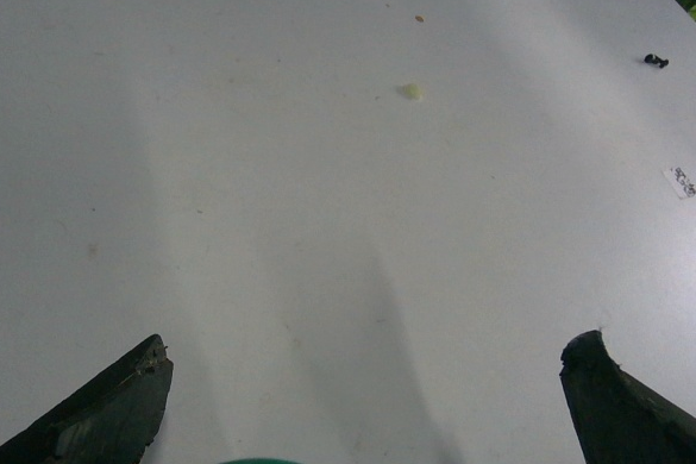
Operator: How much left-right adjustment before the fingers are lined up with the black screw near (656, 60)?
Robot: Right by 20.1 cm.
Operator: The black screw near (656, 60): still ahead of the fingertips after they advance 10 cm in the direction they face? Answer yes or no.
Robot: Yes.
